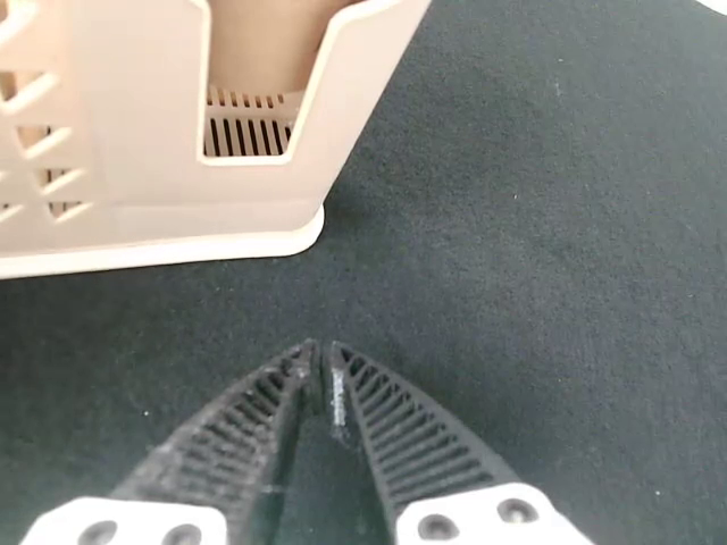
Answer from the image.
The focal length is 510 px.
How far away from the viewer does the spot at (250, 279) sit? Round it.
7 inches.
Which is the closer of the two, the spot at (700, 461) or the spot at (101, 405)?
The spot at (101, 405).
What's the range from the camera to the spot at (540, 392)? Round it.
7 inches.
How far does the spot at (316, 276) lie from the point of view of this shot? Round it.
7 inches.
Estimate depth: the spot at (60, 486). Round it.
5 inches.
